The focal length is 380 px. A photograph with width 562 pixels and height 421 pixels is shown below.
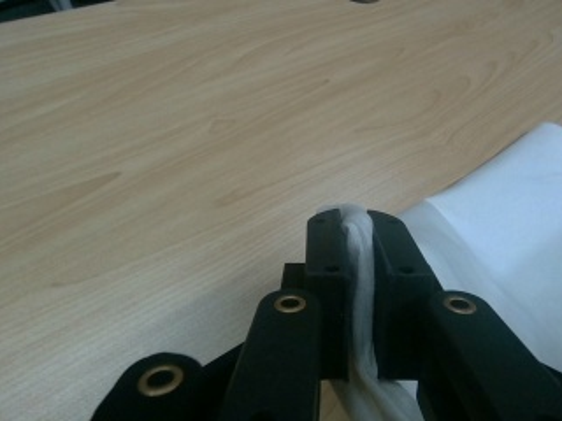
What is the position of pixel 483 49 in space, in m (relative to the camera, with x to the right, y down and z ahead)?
(0.203, -0.161, 0.363)

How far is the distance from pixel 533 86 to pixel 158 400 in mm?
398

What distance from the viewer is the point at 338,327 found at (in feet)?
0.250

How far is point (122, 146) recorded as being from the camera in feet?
0.829

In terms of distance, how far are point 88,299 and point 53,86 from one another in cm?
17.3

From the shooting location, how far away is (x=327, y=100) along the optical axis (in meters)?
0.296

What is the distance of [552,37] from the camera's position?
0.392m

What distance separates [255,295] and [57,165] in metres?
0.146

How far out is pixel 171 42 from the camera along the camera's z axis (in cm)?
32.6

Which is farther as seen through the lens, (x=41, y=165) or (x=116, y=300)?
(x=41, y=165)

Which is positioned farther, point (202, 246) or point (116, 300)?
point (202, 246)

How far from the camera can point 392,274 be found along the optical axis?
0.072m

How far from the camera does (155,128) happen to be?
264mm

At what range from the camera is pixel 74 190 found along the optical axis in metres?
0.230

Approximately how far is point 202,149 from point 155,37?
0.458ft

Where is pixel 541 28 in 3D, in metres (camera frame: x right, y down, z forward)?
(0.293, -0.205, 0.401)

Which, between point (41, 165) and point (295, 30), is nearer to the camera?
point (41, 165)
